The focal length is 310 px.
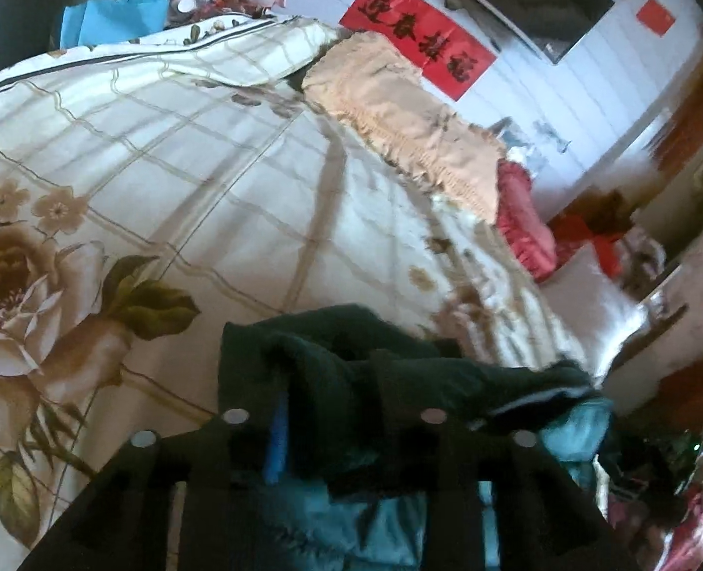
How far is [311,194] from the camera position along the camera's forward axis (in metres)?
0.35

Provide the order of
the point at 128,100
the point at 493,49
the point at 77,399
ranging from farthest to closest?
the point at 493,49 → the point at 128,100 → the point at 77,399

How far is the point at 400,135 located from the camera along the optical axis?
715 millimetres

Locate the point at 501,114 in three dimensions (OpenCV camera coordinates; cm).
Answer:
(55.4, -61.4, 90.2)

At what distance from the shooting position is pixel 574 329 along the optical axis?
760 millimetres

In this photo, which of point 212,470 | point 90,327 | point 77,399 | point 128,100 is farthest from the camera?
point 128,100

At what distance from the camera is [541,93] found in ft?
2.60

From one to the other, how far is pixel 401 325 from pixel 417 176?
21.89 inches

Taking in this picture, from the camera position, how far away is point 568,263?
36.46 inches

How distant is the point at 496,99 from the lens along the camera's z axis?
2.835ft

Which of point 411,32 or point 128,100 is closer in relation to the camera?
point 128,100

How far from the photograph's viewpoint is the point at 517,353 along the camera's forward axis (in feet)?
1.43

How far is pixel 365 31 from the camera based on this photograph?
732 mm

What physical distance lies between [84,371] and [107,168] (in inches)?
7.63

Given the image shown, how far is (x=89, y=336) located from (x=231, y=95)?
42.7cm

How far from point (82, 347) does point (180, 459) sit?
14.3cm

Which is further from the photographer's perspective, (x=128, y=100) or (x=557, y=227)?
(x=557, y=227)

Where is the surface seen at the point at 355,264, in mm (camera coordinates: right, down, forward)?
(4, -22, 321)

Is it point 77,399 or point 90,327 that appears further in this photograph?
point 90,327

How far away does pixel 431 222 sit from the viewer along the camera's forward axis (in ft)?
1.56

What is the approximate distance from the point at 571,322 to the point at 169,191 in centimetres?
102.8

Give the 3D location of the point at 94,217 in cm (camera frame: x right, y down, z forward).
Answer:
(-20.5, -5.6, 18.0)

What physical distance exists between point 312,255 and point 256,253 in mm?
56
